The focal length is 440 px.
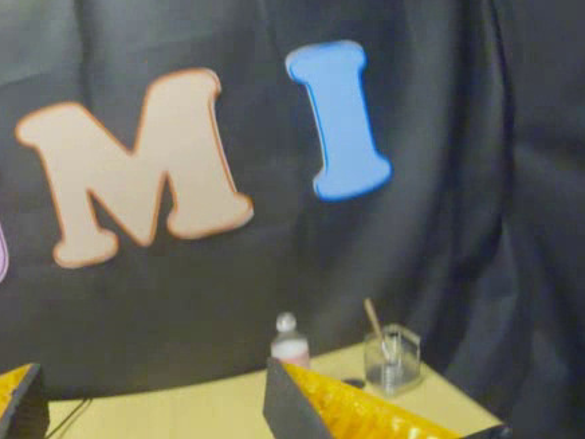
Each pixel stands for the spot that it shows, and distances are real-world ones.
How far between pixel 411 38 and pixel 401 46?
3.3cm

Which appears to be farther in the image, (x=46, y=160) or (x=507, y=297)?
(x=507, y=297)

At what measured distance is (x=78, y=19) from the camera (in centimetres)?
67.5

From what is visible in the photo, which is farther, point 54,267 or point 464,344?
point 464,344

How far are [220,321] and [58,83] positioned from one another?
2.036 ft

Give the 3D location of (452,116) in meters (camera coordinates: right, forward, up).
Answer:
(0.359, 0.861, 0.234)

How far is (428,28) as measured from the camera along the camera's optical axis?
2.714 ft

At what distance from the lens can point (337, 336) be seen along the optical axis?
905mm

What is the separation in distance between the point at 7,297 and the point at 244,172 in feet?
1.81

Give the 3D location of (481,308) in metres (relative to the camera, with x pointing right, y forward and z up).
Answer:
(0.468, 0.949, -0.236)

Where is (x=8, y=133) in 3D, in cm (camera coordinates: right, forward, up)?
(-52.9, 66.7, 18.6)

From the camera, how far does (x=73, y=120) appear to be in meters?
0.69

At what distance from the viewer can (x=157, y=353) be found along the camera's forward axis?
80.3 centimetres

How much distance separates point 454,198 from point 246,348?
57.7 centimetres

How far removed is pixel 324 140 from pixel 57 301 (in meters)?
0.64

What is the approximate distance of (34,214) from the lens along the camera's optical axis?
70.8 cm

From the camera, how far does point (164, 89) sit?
728 mm

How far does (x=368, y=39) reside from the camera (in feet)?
2.73

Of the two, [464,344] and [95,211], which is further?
[464,344]

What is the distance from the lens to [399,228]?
0.89 m

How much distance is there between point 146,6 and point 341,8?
402 millimetres
